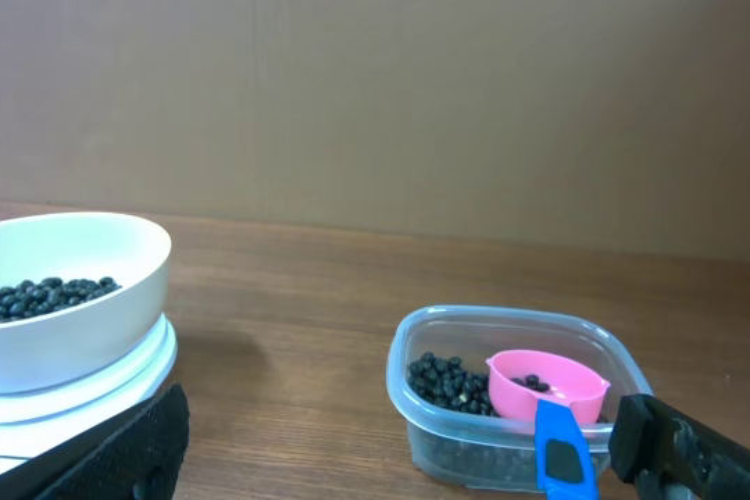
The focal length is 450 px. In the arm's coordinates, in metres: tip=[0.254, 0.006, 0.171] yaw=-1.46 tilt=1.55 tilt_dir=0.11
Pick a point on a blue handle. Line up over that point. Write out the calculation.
Blue handle: at (565, 471)
Where the gripper would land: below the image
Error right in the image ≈ 0.074 m
Error up in the image ≈ 0.063 m
Image right, in the arm's axes = (cos(yaw), sin(yaw)) = (cos(-1.46), sin(-1.46)) = (0.111, -0.994)
Image up, in the arm's axes = (-sin(yaw), cos(yaw)) = (0.994, 0.111)
Move = error right × image right + error up × image up = 0.074 × (0.111, -0.994) + 0.063 × (0.994, 0.111) = (0.071, -0.067) m
Target = tip + move = (0.254, 0.006) + (0.071, -0.067) = (0.325, -0.061) m
Distance to move = √(0.071² + (-0.067)²) = 0.098 m
Lined up already (within 0.02 m)? 0.098 ≥ 0.02, so no
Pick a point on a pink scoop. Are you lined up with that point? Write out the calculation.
Pink scoop: at (571, 386)
Where the gripper would land: below the image
Error right in the image ≈ 0.123 m
Error up in the image ≈ 0.172 m
Image right, in the arm's axes = (cos(yaw), sin(yaw)) = (cos(-1.46), sin(-1.46)) = (0.111, -0.994)
Image up, in the arm's axes = (-sin(yaw), cos(yaw)) = (0.994, 0.111)
Move = error right × image right + error up × image up = 0.123 × (0.111, -0.994) + 0.172 × (0.994, 0.111) = (0.185, -0.103) m
Target = tip + move = (0.254, 0.006) + (0.185, -0.103) = (0.439, -0.097) m
Distance to move = √(0.185² + (-0.103)²) = 0.212 m
Lined up (within 0.02 m)? 0.212 ≥ 0.02, so no
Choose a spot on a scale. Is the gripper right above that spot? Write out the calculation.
Scale: at (21, 422)
Where the gripper would land: below the image
Error right in the image ≈ -0.224 m
Error up in the image ≈ 0.126 m
Image right, in the arm's axes = (cos(yaw), sin(yaw)) = (cos(-1.46), sin(-1.46)) = (0.111, -0.994)
Image up, in the arm's axes = (-sin(yaw), cos(yaw)) = (0.994, 0.111)
Move = error right × image right + error up × image up = -0.224 × (0.111, -0.994) + 0.126 × (0.994, 0.111) = (0.100, 0.237) m
Target = tip + move = (0.254, 0.006) + (0.100, 0.237) = (0.354, 0.243) m
Distance to move = √(0.100² + 0.237²) = 0.257 m
Lined up (within 0.02 m)? 0.257 ≥ 0.02, so no
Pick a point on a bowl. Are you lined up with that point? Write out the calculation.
Bowl: at (34, 353)
Where the gripper would land: below the image
Error right in the image ≈ -0.206 m
Error up in the image ≈ 0.130 m
Image right, in the arm's axes = (cos(yaw), sin(yaw)) = (cos(-1.46), sin(-1.46)) = (0.111, -0.994)
Image up, in the arm's axes = (-sin(yaw), cos(yaw)) = (0.994, 0.111)
Move = error right × image right + error up × image up = -0.206 × (0.111, -0.994) + 0.130 × (0.994, 0.111) = (0.106, 0.219) m
Target = tip + move = (0.254, 0.006) + (0.106, 0.219) = (0.360, 0.225) m
Distance to move = √(0.106² + 0.219²) = 0.243 m
Lined up (within 0.02 m)? 0.243 ≥ 0.02, so no
